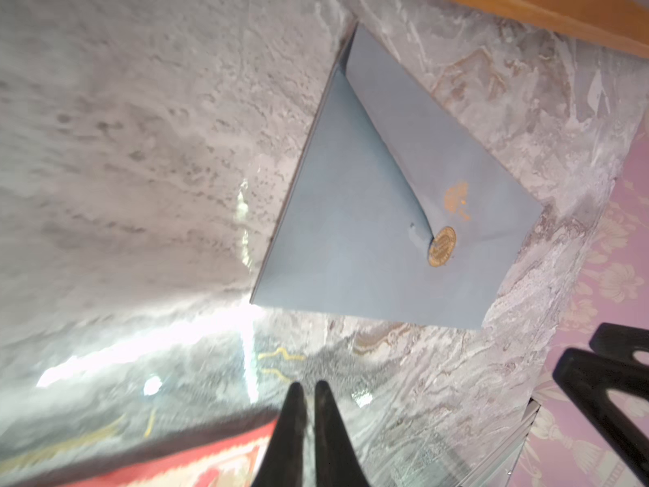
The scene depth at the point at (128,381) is 9.9 cm.
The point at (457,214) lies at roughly 17.3 cm from the camera.
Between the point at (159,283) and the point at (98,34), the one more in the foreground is the point at (98,34).
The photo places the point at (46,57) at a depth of 6.2 cm.
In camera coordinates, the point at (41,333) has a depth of 7.9 cm.
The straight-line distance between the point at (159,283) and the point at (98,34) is 6.9 cm.
